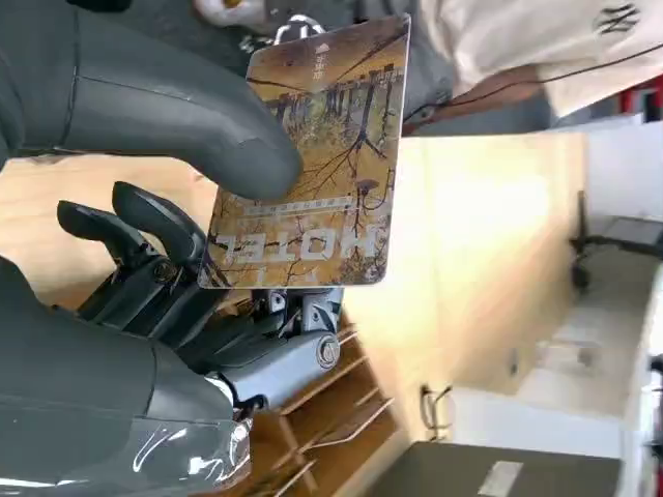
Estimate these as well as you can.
Next, the distance between pixel (x=457, y=470) and pixel (x=424, y=272). I need it in inches.
10.6
Depth check: is pixel (x=448, y=305) in front of pixel (x=352, y=419) from the camera's point of view?
No
How far is pixel (x=594, y=477) from me, looking through this camera? I need it in inches.
19.0
Range to pixel (x=457, y=470)? I need it in inches.
22.2
Estimate the camera's range to pixel (x=457, y=371). I need it in inches.
30.8
please estimate depth for pixel (x=428, y=305)
I need it in inches.
27.4
Pixel (x=424, y=272): more than 17 in from the lens or not?
Yes
Between pixel (x=457, y=371) and pixel (x=448, y=305), what's the distance? I need it in inches.
4.8
